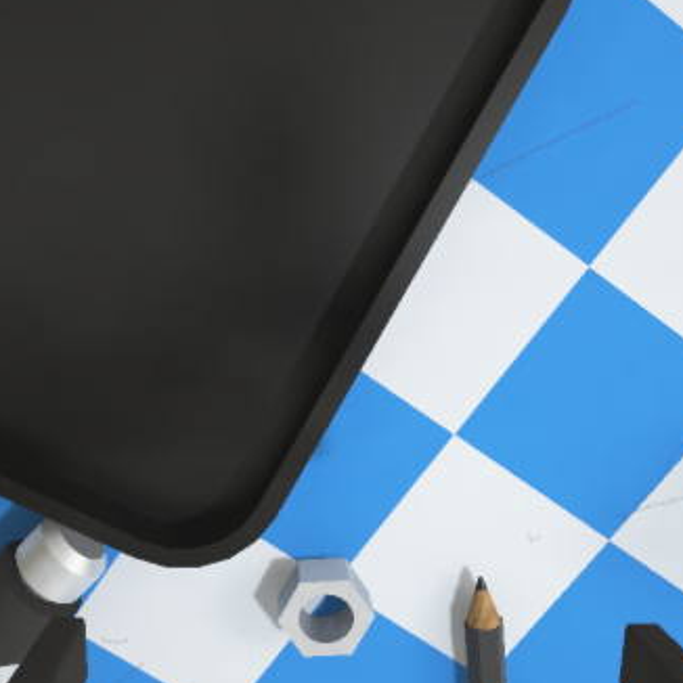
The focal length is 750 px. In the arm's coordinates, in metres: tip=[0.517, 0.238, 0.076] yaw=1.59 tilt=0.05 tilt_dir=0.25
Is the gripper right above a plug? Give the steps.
Plug: pixel (24, 593)
Going straight down, the gripper lands at: (322, 455)
Gap right in the picture ~ -0.064 m
Gap up in the picture ~ -0.024 m
Picture right, in the arm's axes = (cos(yaw), sin(yaw)) = (cos(1.59), sin(1.59)) = (-0.019, 1.000)
Picture up, in the arm's axes = (-sin(yaw), cos(yaw)) = (-1.000, -0.019)
Move = gap right * picture right + gap up * picture up = -0.064 * (-0.019, 1.000) + (-0.024) * (-1.000, -0.019) = (0.025, -0.064) m
Goal = tip + move = (0.517, 0.238) + (0.025, -0.064) = (0.542, 0.174) m
Distance to move = sqrt(0.025**2 + (-0.064)**2) = 0.069 m
Lined up (within 0.02 m)? 0.069 >= 0.02, so no
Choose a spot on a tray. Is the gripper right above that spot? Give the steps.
Tray: pixel (112, 208)
Going straight down, the gripper lands at: (322, 455)
Gap right in the picture ~ -0.045 m
Gap up in the picture ~ 0.056 m
Picture right, in the arm's axes = (cos(yaw), sin(yaw)) = (cos(1.59), sin(1.59)) = (-0.019, 1.000)
Picture up, in the arm's axes = (-sin(yaw), cos(yaw)) = (-1.000, -0.019)
Move = gap right * picture right + gap up * picture up = -0.045 * (-0.019, 1.000) + 0.056 * (-1.000, -0.019) = (-0.055, -0.046) m
Goal = tip + move = (0.517, 0.238) + (-0.055, -0.046) = (0.462, 0.192) m
Distance to move = sqrt((-0.055)**2 + (-0.046)**2) = 0.072 m
Lined up (within 0.02 m)? 0.072 >= 0.02, so no
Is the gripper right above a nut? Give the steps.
Nut: pixel (332, 627)
Going straight down, the gripper lands at: (322, 455)
Gap right in the picture ~ 0.003 m
Gap up in the picture ~ -0.041 m
Picture right, in the arm's axes = (cos(yaw), sin(yaw)) = (cos(1.59), sin(1.59)) = (-0.019, 1.000)
Picture up, in the arm's axes = (-sin(yaw), cos(yaw)) = (-1.000, -0.019)
Move = gap right * picture right + gap up * picture up = 0.003 * (-0.019, 1.000) + (-0.041) * (-1.000, -0.019) = (0.041, 0.004) m
Goal = tip + move = (0.517, 0.238) + (0.041, 0.004) = (0.558, 0.242) m
Distance to move = sqrt(0.041**2 + 0.004**2) = 0.041 m
Lined up (within 0.02 m)? 0.041 >= 0.02, so no
